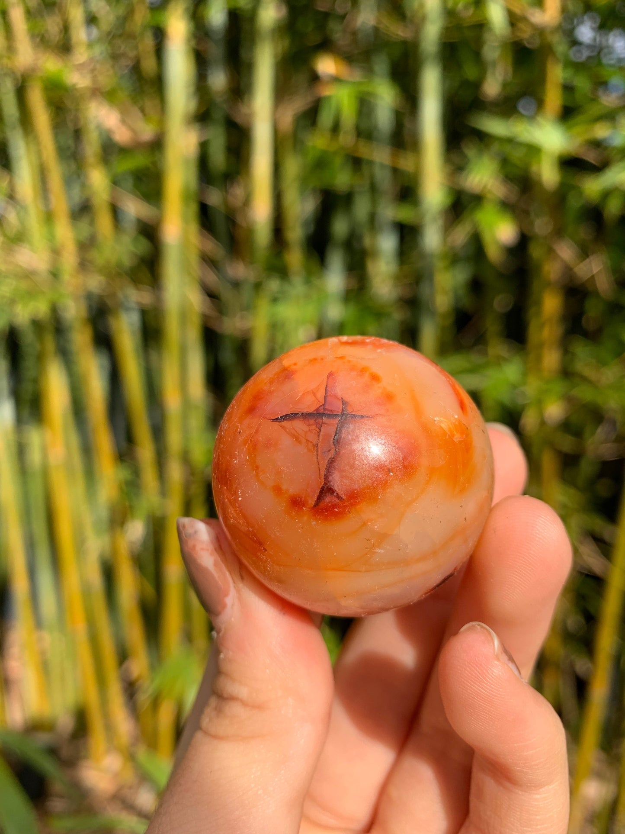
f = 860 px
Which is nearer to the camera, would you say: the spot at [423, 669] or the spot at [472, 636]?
The spot at [472, 636]
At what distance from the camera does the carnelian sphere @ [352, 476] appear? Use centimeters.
13.0 centimeters
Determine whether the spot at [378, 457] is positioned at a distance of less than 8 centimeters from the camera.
No
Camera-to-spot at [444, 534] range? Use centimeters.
13.3 centimeters
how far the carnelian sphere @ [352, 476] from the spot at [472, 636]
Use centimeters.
3.1 centimeters
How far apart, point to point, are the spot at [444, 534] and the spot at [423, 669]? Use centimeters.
5.0 centimeters
